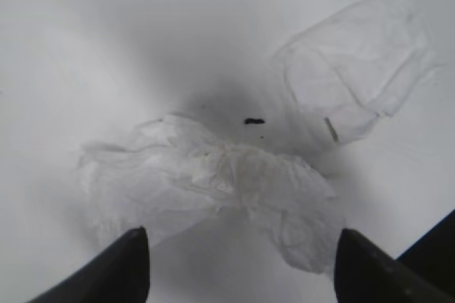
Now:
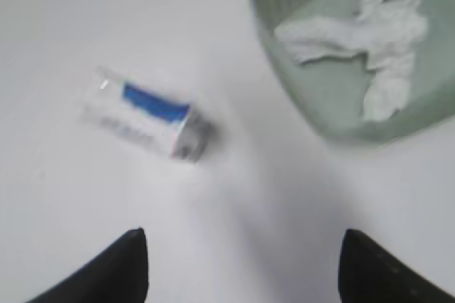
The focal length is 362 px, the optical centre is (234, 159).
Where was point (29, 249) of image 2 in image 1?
out of view
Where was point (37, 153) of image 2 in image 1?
out of view
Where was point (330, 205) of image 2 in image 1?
out of view
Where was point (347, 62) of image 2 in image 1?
out of view
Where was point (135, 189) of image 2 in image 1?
out of view
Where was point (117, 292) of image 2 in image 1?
on the gripper
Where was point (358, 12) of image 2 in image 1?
out of view
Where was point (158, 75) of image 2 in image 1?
out of view
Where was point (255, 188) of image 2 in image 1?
out of view
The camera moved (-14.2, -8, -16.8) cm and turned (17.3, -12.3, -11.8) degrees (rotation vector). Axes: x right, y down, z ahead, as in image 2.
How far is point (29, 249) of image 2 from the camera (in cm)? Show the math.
Match in image 1: out of view, so can't triangulate
Depth by eye: about 32.0 cm
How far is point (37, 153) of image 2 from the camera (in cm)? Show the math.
Match in image 1: out of view, so can't triangulate
Depth by eye: about 32.3 cm
